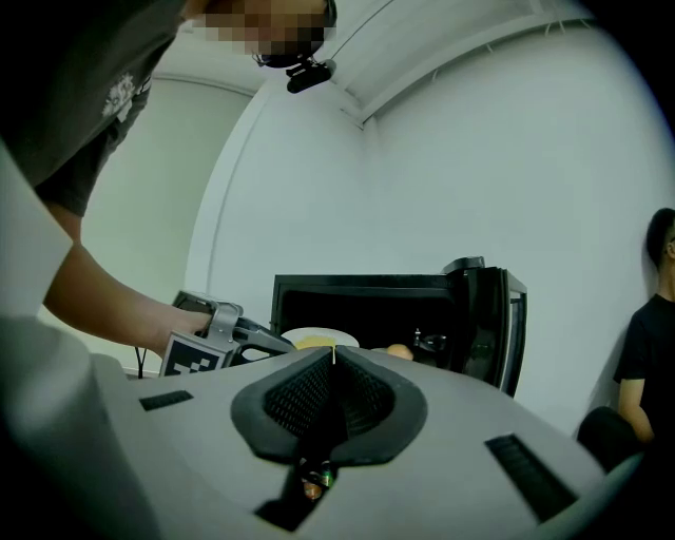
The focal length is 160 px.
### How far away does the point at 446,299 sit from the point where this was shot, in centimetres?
About 20.0 centimetres from the camera.

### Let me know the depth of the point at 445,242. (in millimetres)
Its depth is about 766 millimetres.

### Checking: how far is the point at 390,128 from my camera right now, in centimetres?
112.6 centimetres or so.

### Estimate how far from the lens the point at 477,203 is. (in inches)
It's about 24.7 inches away.

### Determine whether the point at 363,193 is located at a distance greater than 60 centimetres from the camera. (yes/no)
Yes

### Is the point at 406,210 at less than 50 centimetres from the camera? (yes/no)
No

